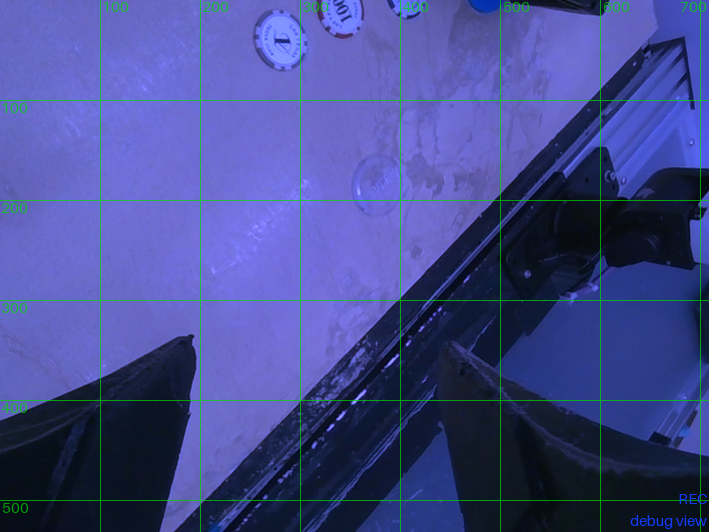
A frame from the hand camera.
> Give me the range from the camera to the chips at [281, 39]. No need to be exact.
335 millimeters
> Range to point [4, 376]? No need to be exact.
280 millimeters
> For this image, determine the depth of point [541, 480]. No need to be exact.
73 millimeters
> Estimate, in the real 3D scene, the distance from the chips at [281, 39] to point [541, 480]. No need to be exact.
335 millimeters
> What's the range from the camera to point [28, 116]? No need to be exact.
265 millimeters
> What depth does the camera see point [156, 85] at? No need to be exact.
298 millimeters
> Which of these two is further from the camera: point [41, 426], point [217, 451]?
point [217, 451]
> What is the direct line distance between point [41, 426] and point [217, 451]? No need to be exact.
319 millimeters
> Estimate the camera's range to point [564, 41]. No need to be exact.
503 millimeters
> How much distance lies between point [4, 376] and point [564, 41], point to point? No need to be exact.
573 millimeters
